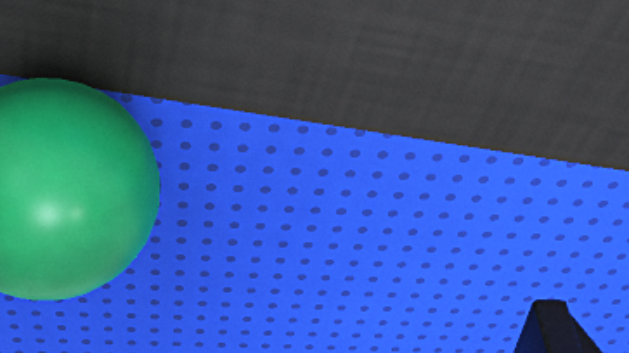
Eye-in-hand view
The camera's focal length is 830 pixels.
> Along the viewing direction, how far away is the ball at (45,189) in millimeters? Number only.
181
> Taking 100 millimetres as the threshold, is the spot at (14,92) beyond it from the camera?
yes
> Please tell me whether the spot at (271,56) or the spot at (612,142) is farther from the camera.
spot at (612,142)
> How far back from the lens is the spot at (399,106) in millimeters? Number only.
236
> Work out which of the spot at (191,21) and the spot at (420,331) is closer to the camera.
spot at (191,21)
